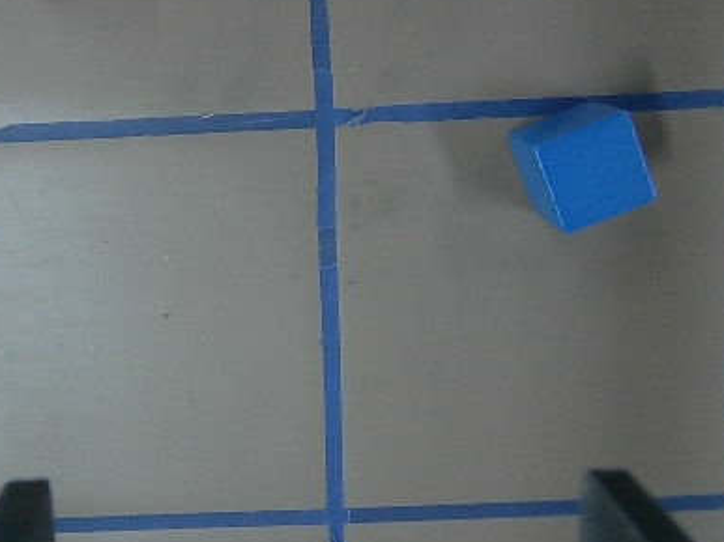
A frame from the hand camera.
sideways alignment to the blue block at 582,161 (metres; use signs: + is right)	0.15
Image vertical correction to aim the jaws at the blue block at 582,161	up
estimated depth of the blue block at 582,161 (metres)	0.42
